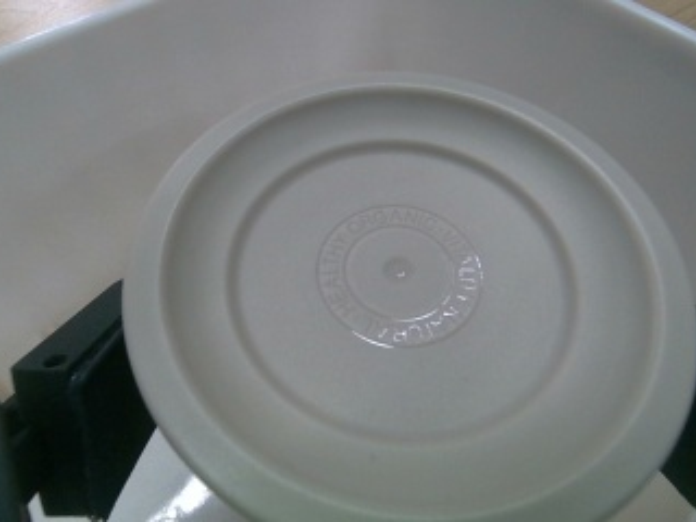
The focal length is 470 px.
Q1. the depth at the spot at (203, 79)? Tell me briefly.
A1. It's about 4.7in away.

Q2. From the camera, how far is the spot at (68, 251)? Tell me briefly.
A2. The camera is 4.8in from the spot at (68, 251).

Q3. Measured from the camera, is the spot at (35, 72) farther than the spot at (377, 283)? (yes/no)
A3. yes

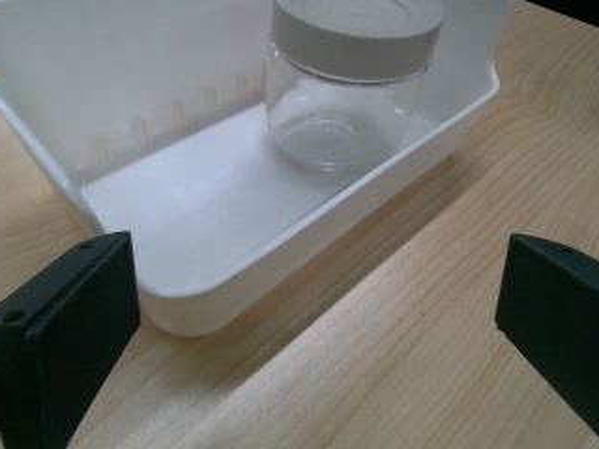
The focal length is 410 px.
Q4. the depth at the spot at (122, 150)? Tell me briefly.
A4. It's about 8.9in away.

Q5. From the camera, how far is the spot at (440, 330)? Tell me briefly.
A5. The camera is 7.3in from the spot at (440, 330).

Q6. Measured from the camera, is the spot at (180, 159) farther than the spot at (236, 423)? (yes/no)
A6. yes

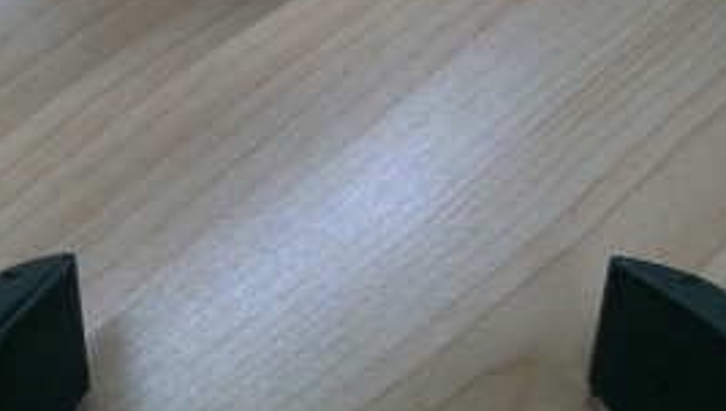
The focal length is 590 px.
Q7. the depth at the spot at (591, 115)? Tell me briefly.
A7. It's about 5.4in away.

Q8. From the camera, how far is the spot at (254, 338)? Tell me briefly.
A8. The camera is 4.1in from the spot at (254, 338).

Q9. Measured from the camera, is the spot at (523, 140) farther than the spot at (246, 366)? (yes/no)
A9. yes

